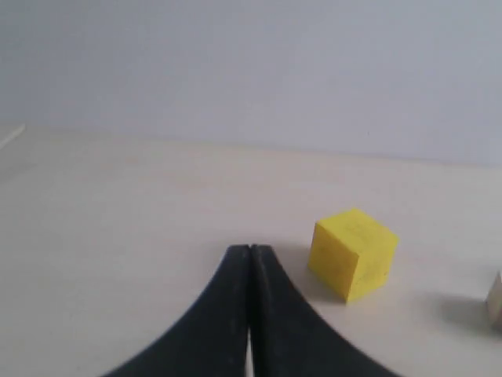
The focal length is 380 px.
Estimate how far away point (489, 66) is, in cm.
62.4
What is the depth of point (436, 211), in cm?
56.7
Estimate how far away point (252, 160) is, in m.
0.657
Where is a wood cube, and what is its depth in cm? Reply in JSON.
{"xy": [496, 300], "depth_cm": 37.9}
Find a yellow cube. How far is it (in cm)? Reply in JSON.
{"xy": [352, 252], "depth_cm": 36.7}
